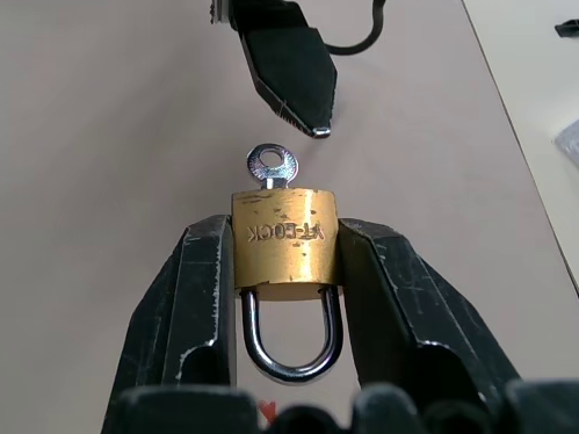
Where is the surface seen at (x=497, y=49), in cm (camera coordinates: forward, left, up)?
(42.8, -18.8, 15.3)

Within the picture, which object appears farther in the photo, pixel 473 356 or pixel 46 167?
pixel 46 167

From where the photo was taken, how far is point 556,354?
0.276 meters

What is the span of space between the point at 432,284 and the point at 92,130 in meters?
0.204

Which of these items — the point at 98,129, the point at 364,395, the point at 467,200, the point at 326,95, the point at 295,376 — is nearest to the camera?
the point at 364,395

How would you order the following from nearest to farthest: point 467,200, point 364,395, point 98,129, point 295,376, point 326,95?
point 364,395 < point 295,376 < point 326,95 < point 98,129 < point 467,200

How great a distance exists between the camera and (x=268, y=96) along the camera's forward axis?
16.2 cm

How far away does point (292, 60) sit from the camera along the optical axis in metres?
0.167

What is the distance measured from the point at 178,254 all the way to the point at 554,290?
29.1 centimetres

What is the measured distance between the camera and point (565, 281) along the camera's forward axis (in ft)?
1.021

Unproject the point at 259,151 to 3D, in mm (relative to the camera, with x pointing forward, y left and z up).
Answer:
(122, 8, 18)

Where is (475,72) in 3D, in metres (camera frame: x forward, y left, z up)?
(0.404, -0.159, 0.124)

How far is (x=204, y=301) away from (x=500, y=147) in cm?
34.5

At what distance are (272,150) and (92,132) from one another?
0.469 ft

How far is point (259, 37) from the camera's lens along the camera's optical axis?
168 millimetres

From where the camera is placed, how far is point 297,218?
98 mm

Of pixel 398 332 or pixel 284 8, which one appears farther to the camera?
pixel 284 8

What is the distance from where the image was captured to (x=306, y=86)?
0.535 ft

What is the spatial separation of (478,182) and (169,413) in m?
0.308

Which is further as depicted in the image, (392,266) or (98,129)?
(98,129)

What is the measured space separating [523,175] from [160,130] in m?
0.269

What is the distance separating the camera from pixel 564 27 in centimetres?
50.4

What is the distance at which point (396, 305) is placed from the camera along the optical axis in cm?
6.9
